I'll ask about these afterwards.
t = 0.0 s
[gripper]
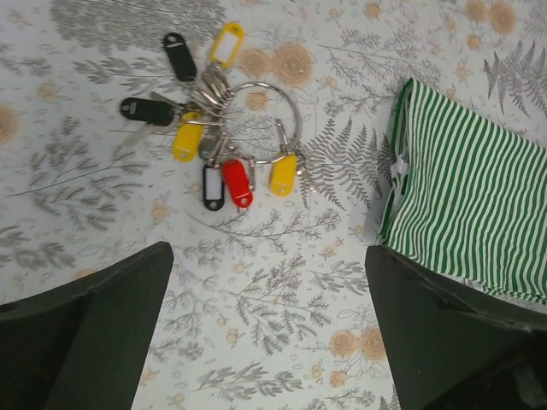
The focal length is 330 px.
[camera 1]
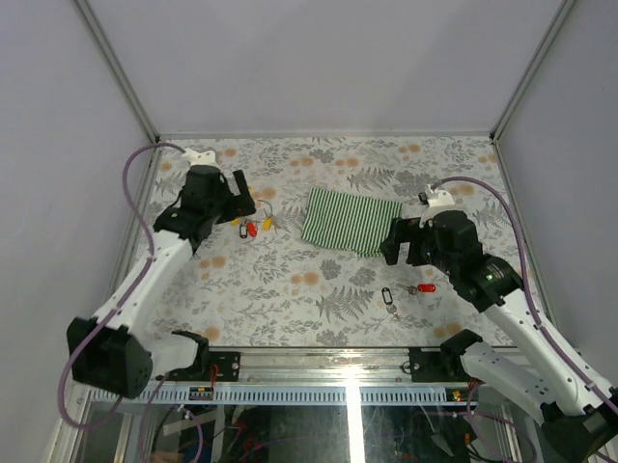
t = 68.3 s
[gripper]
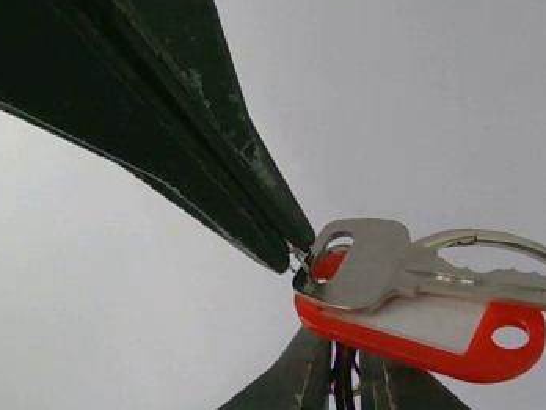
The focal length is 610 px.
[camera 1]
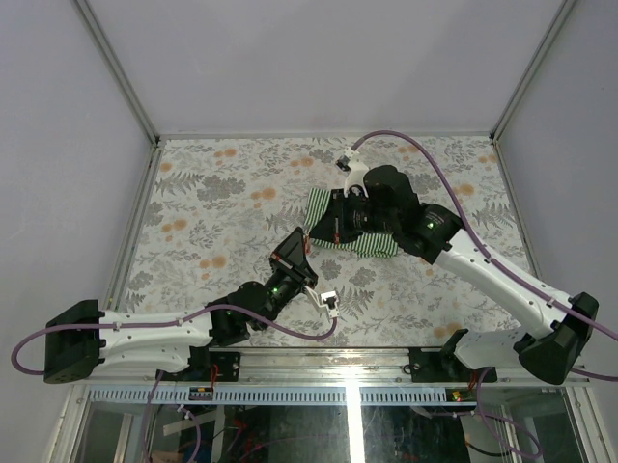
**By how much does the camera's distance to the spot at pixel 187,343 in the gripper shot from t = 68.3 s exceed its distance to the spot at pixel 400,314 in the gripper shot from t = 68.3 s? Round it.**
68cm

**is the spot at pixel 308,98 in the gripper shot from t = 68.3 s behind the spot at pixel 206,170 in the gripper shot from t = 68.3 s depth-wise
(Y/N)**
Y

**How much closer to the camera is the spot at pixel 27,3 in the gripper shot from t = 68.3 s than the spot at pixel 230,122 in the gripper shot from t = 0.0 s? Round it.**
23cm

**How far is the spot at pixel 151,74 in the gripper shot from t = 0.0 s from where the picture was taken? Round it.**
31cm

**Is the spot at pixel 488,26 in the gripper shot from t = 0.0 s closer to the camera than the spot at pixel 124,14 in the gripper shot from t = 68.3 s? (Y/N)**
N

